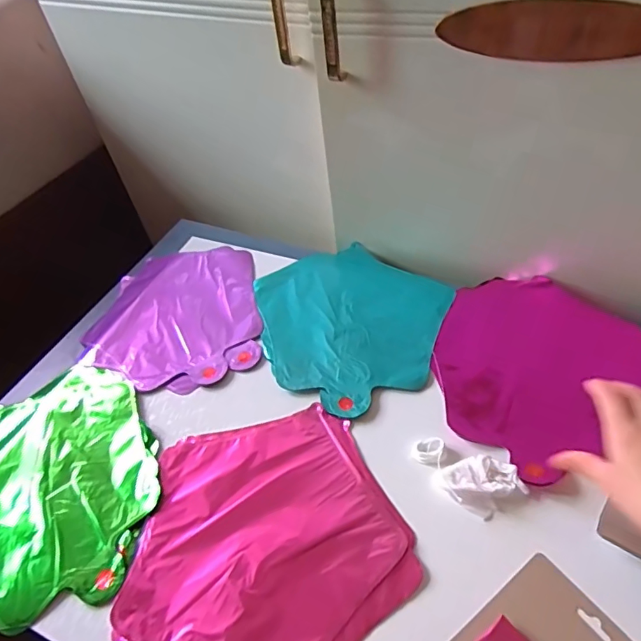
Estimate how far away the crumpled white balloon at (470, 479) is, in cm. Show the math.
Edges: (420, 440), (509, 498)
Real span ~ 9.6 cm
Span in the image = sqrt((509 - 420)**2 + (498 - 440)**2) = 106 px
Focal length ~ 500 px
Depth = focal length * real span / span in the image = 500 * 9.6 / 106 = 45.3 cm
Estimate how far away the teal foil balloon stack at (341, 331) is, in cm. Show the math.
Edges: (253, 290), (455, 290)
Real span ~ 24.6 cm
Span in the image = 455 - 253 = 202 px
Depth = focal length * real span / span in the image = 500 * 24.6 / 202 = 60.9 cm
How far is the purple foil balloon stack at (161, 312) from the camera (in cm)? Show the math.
Edges: (84, 336), (260, 336)
Real span ~ 22.4 cm
Span in the image = 260 - 84 = 176 px
Depth = focal length * real span / span in the image = 500 * 22.4 / 176 = 63.6 cm
